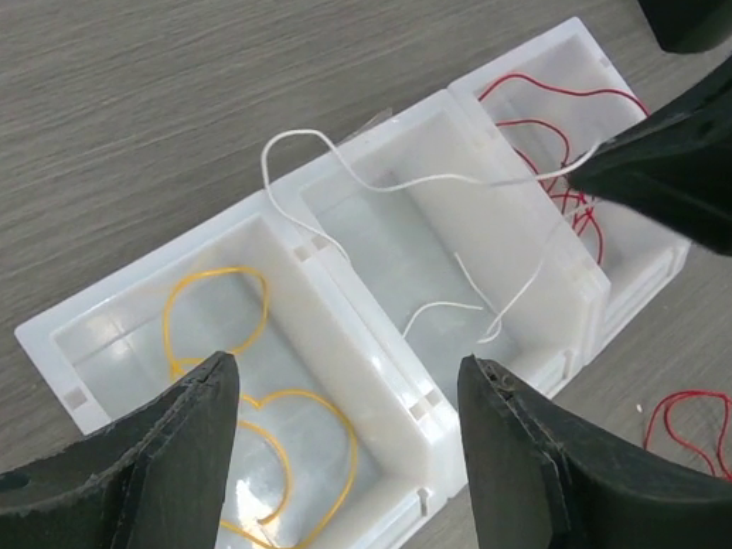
depth reading for the spot at pixel (569, 375) (centimeters) ... 36
the spot at pixel (394, 303) depth value (centimeters) ... 37
farther from viewpoint the spot at pixel (4, 490) vs the spot at pixel (565, 128) ... spot at pixel (565, 128)
depth at the spot at pixel (160, 205) (centimeters) ... 34
range to the spot at pixel (258, 249) (centimeters) ... 30
camera-to-spot at pixel (518, 160) distance (centimeters) ... 34
direct distance the spot at pixel (258, 249)–the spot at pixel (4, 490) (centimeters) ... 23
